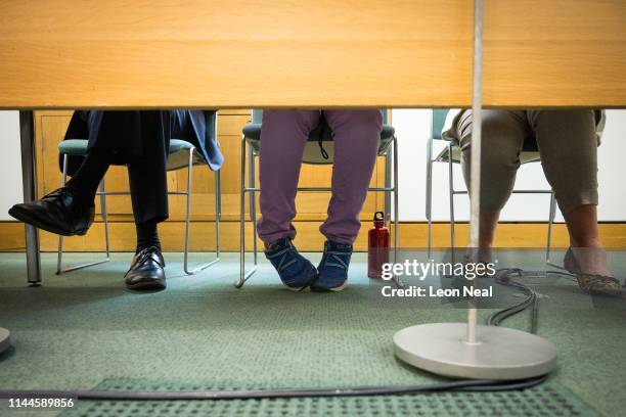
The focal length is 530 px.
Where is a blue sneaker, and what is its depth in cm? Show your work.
Position in the image: (291, 265)
Endpoints: (272, 243), (309, 285)
Apparent span = √((309 - 272)² + (285 - 243)²) = 56 px
Actual span ≈ 17.2 cm
Distance = focal length × actual span / apparent span = 530 × 17.2 / 56 = 162.8 cm
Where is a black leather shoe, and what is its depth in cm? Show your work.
Position in the image: (57, 213)
Endpoints: (9, 210), (93, 215)
Apparent span = √((93 - 9)² + (215 - 210)²) = 84 px
Actual span ≈ 24.1 cm
Distance = focal length × actual span / apparent span = 530 × 24.1 / 84 = 152.1 cm
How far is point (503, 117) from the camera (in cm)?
163.9
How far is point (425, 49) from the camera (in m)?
1.023
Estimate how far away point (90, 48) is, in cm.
103.0
